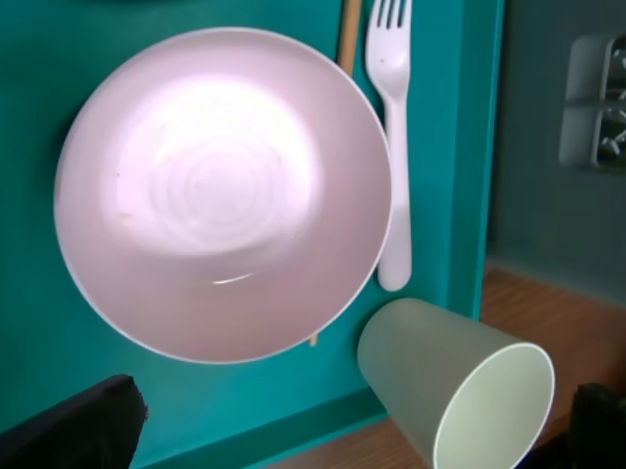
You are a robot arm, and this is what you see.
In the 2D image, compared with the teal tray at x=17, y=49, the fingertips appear lower.
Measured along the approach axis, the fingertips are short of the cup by 72 millimeters.
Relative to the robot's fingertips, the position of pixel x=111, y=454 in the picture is lower.
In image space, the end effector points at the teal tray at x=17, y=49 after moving up.
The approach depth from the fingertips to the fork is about 160 millimeters.
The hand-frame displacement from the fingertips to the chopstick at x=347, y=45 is 4 millimeters to the left, 62 millimeters up and 153 millimeters forward.
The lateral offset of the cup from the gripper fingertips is 44 millimeters to the right.
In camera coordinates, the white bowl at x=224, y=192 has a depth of 196 millimeters.
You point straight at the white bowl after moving 57 millimeters to the left and 4 millimeters up.
